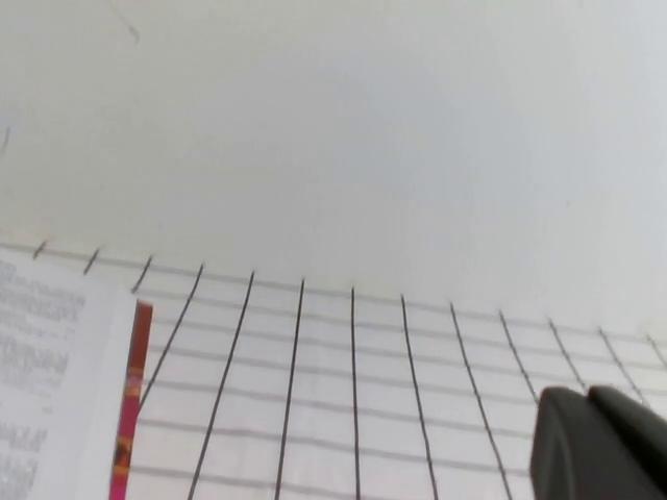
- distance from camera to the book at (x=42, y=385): 41.1 centimeters
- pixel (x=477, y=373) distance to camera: 53.5 centimeters
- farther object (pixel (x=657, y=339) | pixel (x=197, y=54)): pixel (x=657, y=339)
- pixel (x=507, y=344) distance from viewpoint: 58.5 centimeters
